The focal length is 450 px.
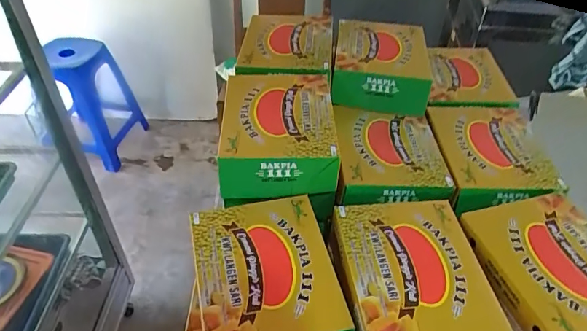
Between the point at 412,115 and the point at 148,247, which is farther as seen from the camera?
the point at 148,247

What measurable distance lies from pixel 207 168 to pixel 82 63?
0.608 m

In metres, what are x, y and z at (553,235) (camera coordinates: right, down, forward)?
(0.255, 0.069, 0.438)

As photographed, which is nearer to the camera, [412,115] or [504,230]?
[504,230]

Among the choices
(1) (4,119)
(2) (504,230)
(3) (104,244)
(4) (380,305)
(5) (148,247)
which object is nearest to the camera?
(4) (380,305)

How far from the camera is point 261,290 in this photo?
1.300 ft

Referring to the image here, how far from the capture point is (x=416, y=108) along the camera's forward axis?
570 mm

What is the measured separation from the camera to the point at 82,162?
1174 millimetres

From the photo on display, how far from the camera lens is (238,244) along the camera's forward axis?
0.430 meters

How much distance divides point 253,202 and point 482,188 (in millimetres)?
248

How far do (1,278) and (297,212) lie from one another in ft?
2.664

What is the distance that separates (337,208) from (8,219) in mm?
1199

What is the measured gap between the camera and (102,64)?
5.728 ft

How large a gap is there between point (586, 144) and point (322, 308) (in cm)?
57.7

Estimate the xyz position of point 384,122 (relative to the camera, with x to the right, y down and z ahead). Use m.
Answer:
(0.115, -0.054, 0.567)

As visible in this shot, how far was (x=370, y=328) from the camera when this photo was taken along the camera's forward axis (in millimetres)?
366

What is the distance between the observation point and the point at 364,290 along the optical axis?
39.1 centimetres

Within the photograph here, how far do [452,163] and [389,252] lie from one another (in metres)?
0.150

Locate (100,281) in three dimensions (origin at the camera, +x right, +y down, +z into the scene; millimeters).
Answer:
(-539, 322, 1244)

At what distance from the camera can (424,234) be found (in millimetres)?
440

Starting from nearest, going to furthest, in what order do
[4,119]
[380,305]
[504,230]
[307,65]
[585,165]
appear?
[380,305] < [504,230] < [307,65] < [585,165] < [4,119]

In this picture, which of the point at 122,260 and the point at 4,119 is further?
the point at 4,119

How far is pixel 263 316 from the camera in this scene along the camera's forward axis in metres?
0.378
